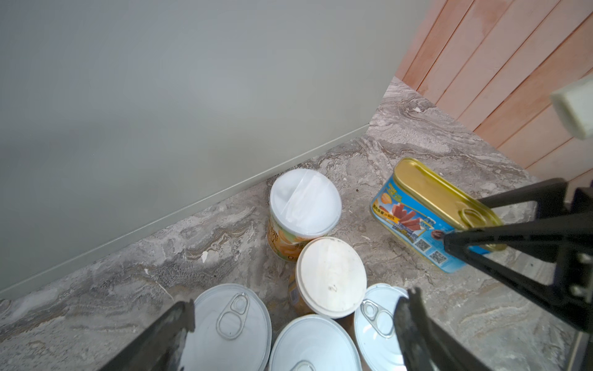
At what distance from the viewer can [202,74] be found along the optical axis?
164 mm

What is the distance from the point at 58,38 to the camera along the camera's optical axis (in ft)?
0.359

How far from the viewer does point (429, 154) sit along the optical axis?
422 mm

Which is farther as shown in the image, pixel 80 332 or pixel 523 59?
pixel 523 59

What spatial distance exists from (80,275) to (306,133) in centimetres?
31.1

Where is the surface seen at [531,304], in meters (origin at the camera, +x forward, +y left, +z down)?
(0.281, -0.326, 0.142)

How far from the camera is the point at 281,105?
0.237m

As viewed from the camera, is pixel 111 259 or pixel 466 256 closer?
pixel 466 256

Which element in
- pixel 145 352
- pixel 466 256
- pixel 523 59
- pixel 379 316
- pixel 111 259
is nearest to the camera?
pixel 145 352

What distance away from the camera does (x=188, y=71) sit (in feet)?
0.514

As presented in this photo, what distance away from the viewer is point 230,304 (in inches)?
7.02

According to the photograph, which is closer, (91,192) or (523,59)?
(91,192)

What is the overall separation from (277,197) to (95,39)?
0.160m

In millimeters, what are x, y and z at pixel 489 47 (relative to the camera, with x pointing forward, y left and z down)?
(475, -456, -307)

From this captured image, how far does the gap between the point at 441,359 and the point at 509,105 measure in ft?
2.186

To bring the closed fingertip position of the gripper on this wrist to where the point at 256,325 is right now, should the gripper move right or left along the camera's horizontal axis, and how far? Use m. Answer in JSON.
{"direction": "left", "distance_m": 0.027}

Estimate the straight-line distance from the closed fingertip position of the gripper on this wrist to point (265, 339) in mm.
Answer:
98

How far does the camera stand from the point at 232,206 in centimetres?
29.5

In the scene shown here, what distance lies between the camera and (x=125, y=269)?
9.23 inches

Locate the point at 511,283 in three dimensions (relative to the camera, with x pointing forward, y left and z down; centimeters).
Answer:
(14.8, -15.8, 6.1)

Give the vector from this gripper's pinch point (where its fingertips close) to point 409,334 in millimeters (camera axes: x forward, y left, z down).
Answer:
(-12, -48, 2)

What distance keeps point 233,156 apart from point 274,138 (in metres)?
0.058

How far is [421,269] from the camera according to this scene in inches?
11.24

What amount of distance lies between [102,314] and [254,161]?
0.220 m

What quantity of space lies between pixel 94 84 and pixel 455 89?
727 mm

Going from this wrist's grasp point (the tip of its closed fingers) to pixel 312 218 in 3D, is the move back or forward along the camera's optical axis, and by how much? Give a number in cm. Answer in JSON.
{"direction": "forward", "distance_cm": 11.0}

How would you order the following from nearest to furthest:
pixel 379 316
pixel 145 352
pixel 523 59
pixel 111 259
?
1. pixel 145 352
2. pixel 379 316
3. pixel 111 259
4. pixel 523 59
